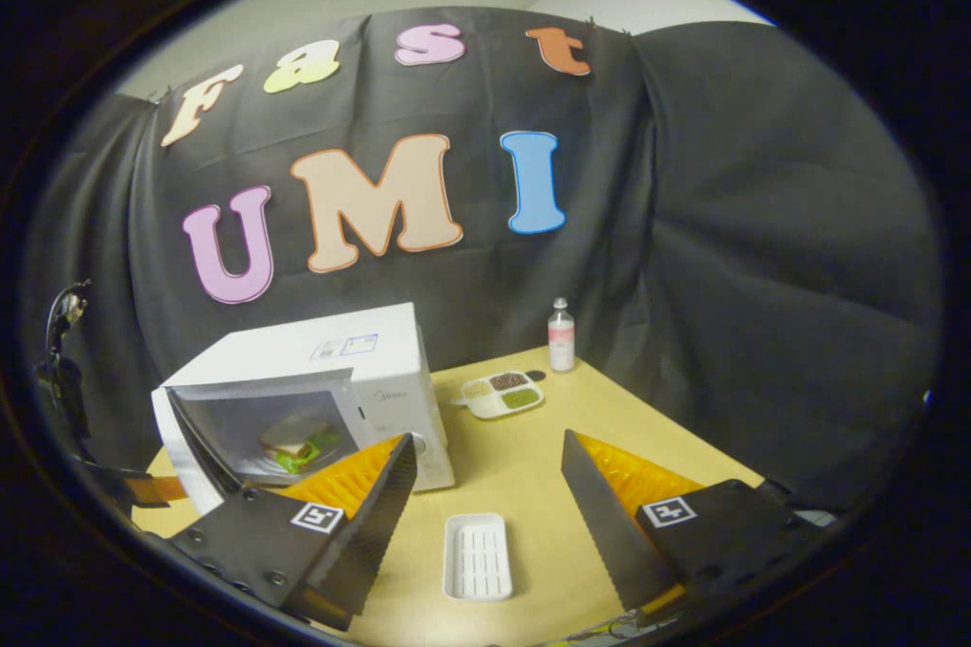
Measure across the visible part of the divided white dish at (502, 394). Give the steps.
Real size: about 16.8 cm
Edges: (461, 405), (537, 385)
Size in the image = sqrt((537 - 461)^2 + (405 - 385)^2) = 79 px
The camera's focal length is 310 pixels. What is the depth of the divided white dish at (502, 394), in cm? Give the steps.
Distance = focal length * real size / size in the image = 310 * 16.8 / 79 = 65.9 cm
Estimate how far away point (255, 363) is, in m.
0.32
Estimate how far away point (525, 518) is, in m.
0.32
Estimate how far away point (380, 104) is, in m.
0.52
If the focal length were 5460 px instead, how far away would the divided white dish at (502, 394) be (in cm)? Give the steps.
Distance = focal length * real size / size in the image = 5460 * 16.8 / 79 = 1161.1 cm
